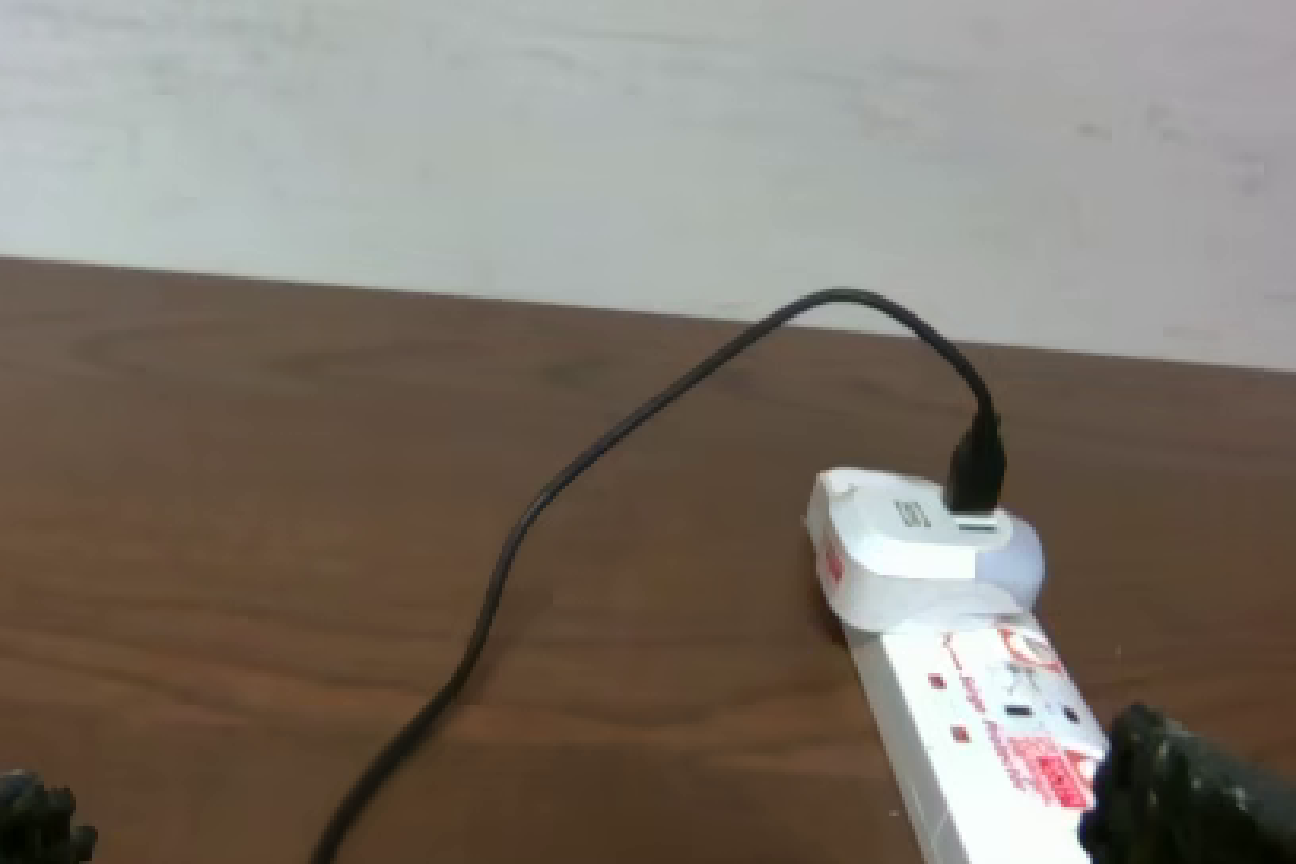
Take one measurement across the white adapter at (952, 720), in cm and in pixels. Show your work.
Actual size: about 6.5 cm
Endpoints: (885, 744), (1069, 681)
Apparent size = sqrt((1069 - 885)^2 + (744 - 681)^2) = 194 px
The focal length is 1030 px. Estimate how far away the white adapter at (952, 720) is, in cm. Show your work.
Depth = focal length * actual size / apparent size = 1030 * 6.5 / 194 = 34.5 cm
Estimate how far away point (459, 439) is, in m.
0.480
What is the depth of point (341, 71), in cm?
56.1
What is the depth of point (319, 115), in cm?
57.4
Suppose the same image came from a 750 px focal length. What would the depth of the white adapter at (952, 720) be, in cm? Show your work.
Depth = focal length * actual size / apparent size = 750 * 6.5 / 194 = 25.1 cm
